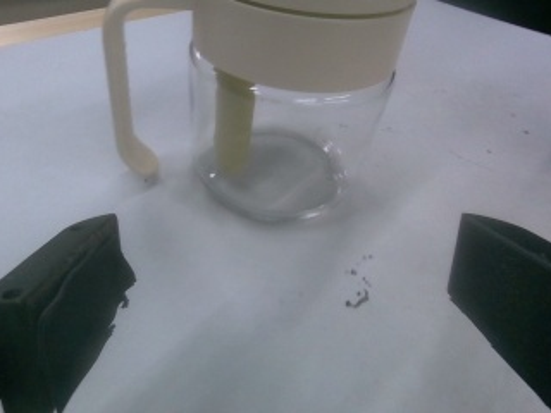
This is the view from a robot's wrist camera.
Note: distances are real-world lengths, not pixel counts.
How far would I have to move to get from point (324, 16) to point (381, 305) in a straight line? About 108 millimeters apart.
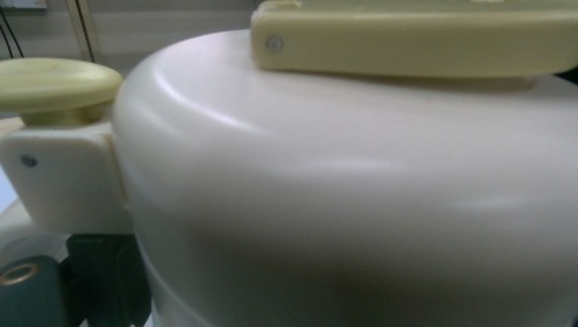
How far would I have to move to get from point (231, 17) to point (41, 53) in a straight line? About 744 millimeters apart.
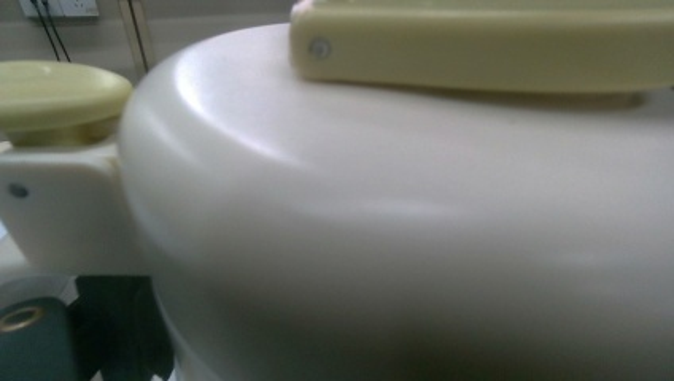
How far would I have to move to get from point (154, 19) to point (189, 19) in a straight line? About 110 millimeters apart.
